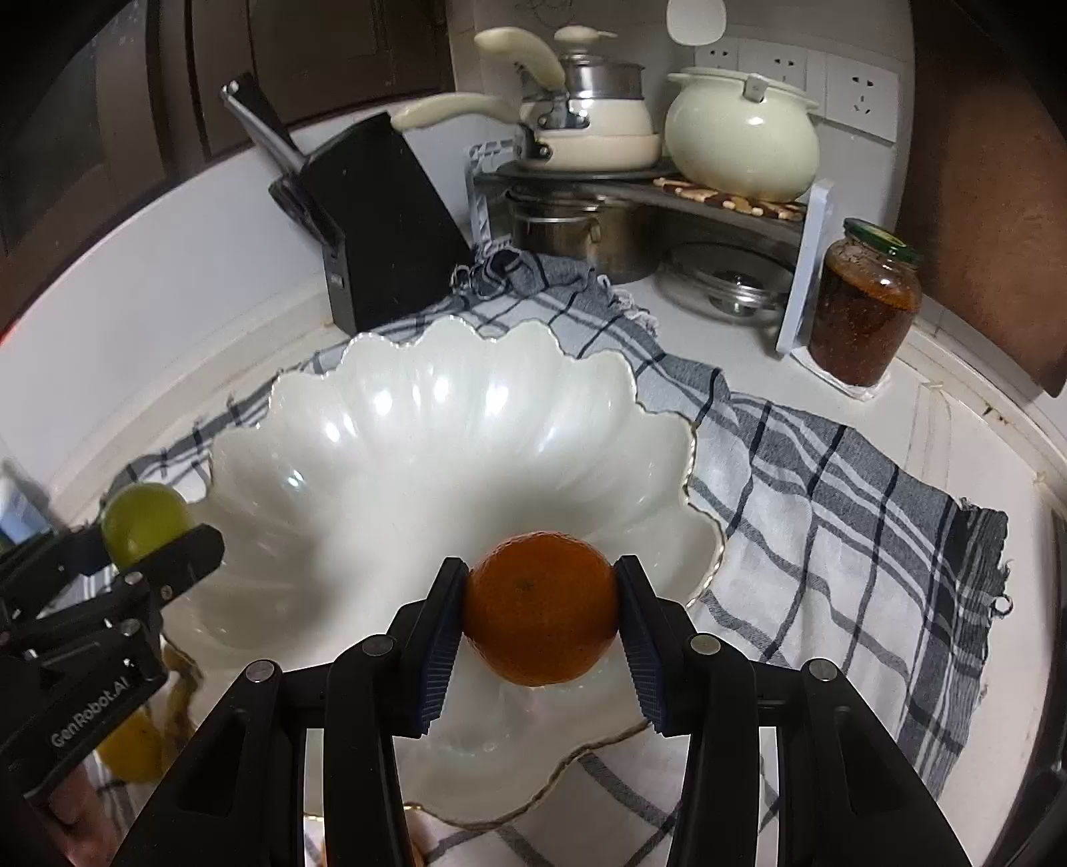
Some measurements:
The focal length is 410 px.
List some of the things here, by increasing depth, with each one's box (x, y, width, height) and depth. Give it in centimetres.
1. white scalloped bowl: [165, 319, 559, 507], 24.3 cm
2. black knife block: [270, 112, 202, 223], 35.6 cm
3. stainless steel pot: [506, 187, 156, 96], 39.7 cm

